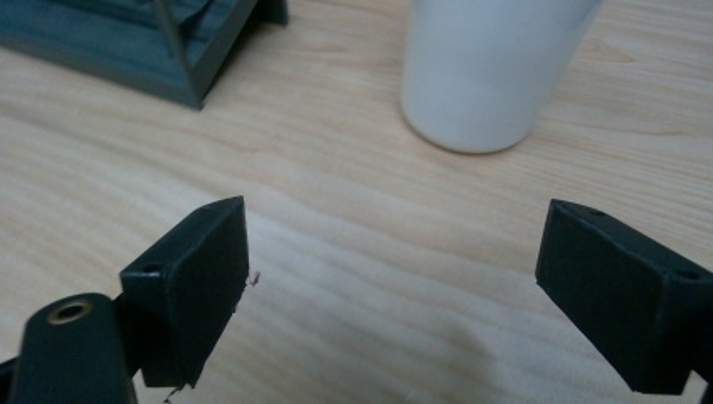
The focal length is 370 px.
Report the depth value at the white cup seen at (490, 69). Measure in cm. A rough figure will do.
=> 13 centimeters
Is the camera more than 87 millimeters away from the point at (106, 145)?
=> yes
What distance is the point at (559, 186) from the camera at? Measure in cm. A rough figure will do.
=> 16 centimeters
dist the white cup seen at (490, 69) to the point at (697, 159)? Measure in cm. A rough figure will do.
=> 12 centimeters
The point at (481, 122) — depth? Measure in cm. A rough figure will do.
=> 15 centimeters
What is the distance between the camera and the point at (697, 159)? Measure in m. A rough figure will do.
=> 0.17 meters
